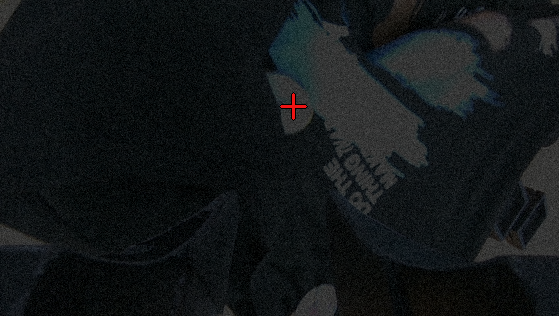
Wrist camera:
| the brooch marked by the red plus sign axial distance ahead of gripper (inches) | 2.0 |
